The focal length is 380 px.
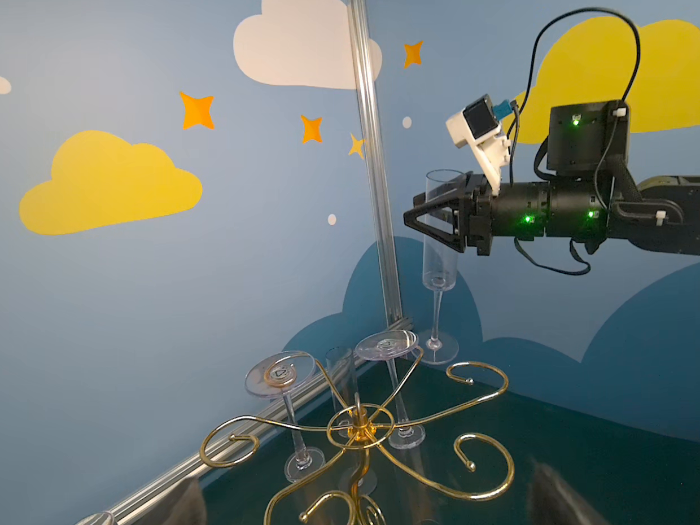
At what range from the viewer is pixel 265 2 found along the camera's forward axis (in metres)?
0.747

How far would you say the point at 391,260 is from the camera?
1.039m

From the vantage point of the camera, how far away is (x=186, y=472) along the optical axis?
0.663 meters

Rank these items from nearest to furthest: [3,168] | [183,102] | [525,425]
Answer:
[3,168] < [183,102] < [525,425]

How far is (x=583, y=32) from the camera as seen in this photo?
630 millimetres

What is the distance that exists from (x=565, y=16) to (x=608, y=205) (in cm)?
45.6

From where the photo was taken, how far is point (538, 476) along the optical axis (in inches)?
3.49

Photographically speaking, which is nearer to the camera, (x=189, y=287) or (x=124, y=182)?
(x=124, y=182)

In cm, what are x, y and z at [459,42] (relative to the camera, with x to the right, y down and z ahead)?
(22.4, -41.6, 77.6)

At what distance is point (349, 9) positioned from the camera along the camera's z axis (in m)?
0.898

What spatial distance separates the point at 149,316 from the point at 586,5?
2.829ft

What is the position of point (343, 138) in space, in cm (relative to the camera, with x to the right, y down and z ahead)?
(-1.4, -27.5, 91.8)

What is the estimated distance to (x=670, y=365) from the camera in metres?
0.667

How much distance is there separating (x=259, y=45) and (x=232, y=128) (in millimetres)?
167

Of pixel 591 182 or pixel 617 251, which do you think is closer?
pixel 591 182

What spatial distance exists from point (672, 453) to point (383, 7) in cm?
99.4

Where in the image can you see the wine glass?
[440, 259]

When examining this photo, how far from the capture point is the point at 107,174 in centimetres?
58.4
